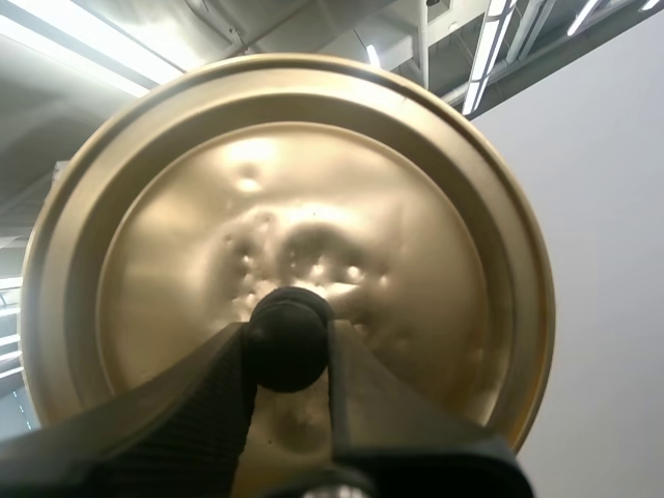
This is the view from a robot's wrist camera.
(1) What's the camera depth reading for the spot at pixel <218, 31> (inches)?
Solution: The camera is 97.3 inches from the spot at pixel <218, 31>.
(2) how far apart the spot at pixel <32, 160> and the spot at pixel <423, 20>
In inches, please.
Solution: About 121.2 inches, straight-line.
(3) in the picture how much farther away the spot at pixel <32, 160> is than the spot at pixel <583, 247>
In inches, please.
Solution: My estimate is 87.4 inches.
